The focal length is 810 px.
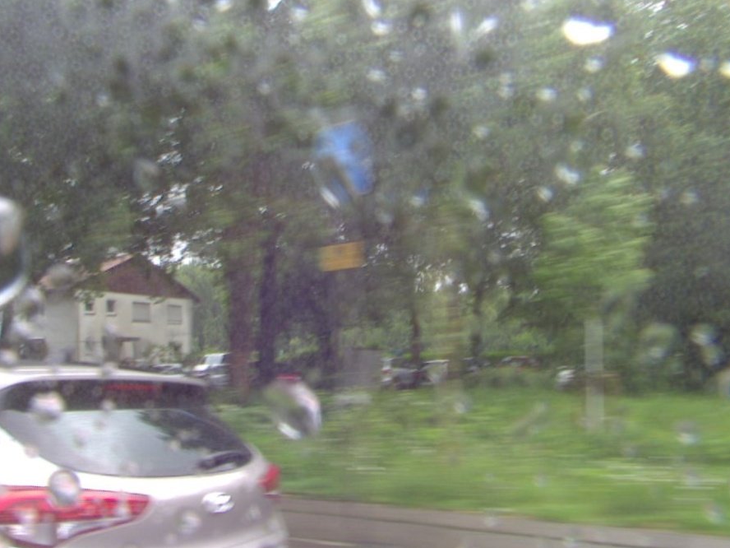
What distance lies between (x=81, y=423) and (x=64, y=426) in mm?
61

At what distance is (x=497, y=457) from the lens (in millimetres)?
10641

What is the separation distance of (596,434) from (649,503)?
6696 mm

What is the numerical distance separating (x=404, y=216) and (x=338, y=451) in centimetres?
697

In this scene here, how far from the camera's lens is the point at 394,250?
18.7 m

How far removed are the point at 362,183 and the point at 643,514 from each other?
157 inches

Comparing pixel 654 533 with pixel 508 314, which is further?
pixel 508 314

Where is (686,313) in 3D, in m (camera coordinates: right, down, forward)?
(9.69, 1.26, 25.84)

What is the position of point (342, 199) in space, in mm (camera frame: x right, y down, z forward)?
(-207, -596, 6950)

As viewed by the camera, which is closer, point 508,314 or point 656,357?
point 656,357

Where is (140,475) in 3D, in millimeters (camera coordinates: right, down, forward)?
(-683, 584, 2350)

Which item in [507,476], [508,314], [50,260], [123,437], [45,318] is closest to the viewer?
[123,437]

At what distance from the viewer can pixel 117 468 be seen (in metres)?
2.28

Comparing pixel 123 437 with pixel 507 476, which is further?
pixel 507 476

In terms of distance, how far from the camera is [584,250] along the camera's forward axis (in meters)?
15.8

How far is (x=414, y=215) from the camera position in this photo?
17.2 m

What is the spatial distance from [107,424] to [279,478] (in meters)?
0.66

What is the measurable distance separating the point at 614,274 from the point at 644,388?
9625 millimetres

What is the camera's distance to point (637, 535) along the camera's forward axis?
731 centimetres

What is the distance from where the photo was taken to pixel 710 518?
7402mm

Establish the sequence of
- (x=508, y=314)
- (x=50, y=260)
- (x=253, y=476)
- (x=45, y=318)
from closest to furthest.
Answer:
(x=253, y=476) → (x=50, y=260) → (x=45, y=318) → (x=508, y=314)

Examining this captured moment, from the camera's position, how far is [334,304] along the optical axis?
19752 mm

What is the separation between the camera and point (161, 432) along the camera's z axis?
253 cm
